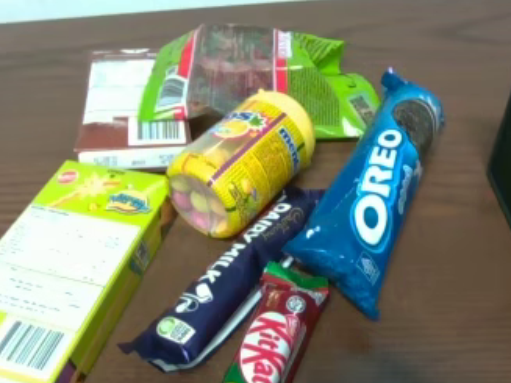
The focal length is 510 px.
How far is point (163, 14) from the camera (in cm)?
55.6
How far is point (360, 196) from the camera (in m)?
0.269
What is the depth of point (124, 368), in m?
0.253
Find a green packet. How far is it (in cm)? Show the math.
Pixel: (227, 61)
Opposite edges: (152, 69), (373, 90)
Apparent size = sqrt((373 - 152)^2 + (90 - 69)^2) = 222 px
Physical size: about 16.9 cm
Distance from the camera = focal length * physical size / apparent size = 510 * 16.9 / 222 = 38.8 cm
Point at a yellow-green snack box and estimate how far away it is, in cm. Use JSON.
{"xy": [11, 338], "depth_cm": 23.8}
